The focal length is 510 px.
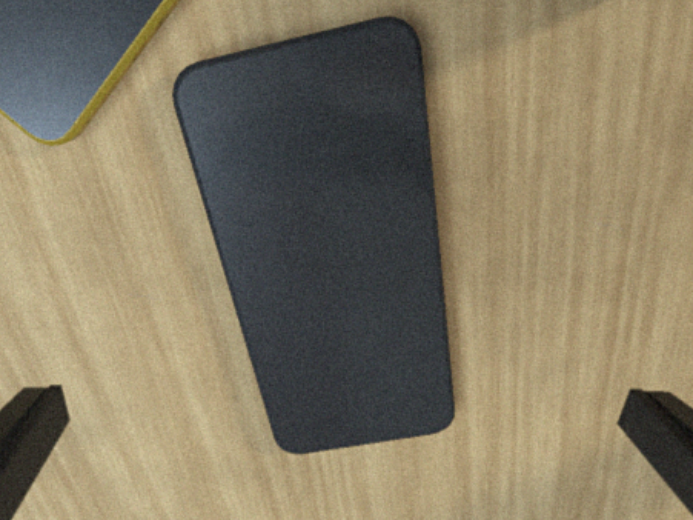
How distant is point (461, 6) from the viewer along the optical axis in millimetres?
149

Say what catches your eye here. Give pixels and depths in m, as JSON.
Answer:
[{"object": "phone", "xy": [328, 230], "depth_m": 0.162}]

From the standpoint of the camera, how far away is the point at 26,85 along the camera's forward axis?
0.452 feet

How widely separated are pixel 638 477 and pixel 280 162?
7.93 inches

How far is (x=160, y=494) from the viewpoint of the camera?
21.1 centimetres

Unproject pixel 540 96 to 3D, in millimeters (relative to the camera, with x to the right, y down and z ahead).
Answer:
(56, -47, 161)

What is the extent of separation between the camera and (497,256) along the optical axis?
0.588ft

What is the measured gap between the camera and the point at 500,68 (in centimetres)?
15.6

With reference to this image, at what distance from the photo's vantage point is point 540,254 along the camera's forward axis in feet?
0.592

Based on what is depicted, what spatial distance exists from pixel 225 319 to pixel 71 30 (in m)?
0.099

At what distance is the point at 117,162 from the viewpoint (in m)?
0.156

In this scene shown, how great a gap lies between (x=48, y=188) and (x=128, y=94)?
0.135 feet

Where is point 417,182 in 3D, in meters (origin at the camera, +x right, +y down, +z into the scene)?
(0.021, -0.023, 0.159)

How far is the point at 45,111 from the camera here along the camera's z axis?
141mm
